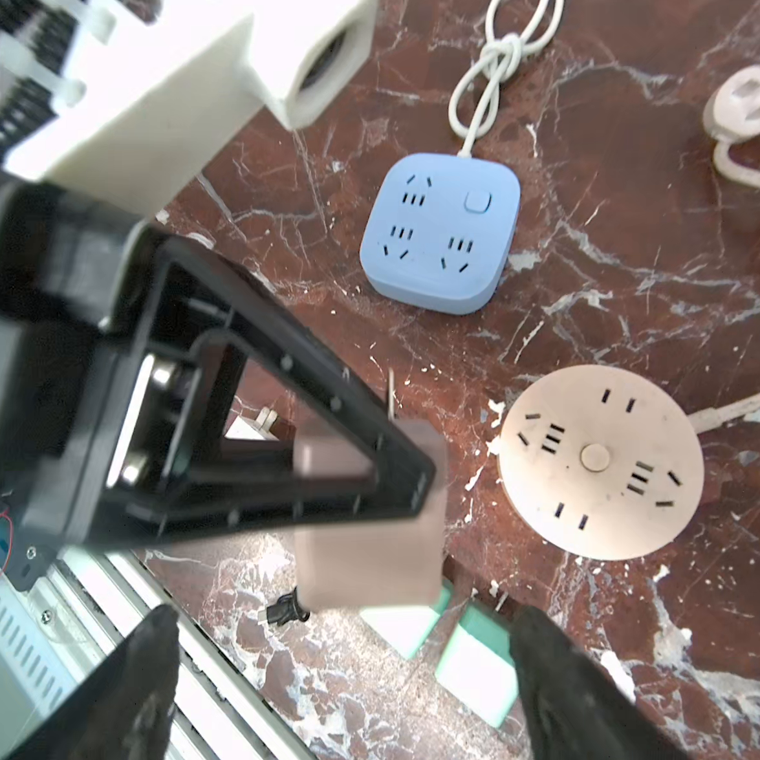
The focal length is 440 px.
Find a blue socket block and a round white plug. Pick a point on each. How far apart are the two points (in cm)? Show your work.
Blue socket block: pixel (440, 228), depth ≈ 30.0 cm
Round white plug: pixel (751, 99), depth ≈ 25.9 cm
Difference in the image plane ≈ 18.5 cm
Depth difference = 30.0 - 25.9 = 4.1 cm
Straight-line distance = √(difference in the image plane² + depth difference²) = √(18.5² + 4.1²) = 18.9 cm
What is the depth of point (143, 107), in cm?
9.0
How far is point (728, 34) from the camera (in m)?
0.299
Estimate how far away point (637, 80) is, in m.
0.311
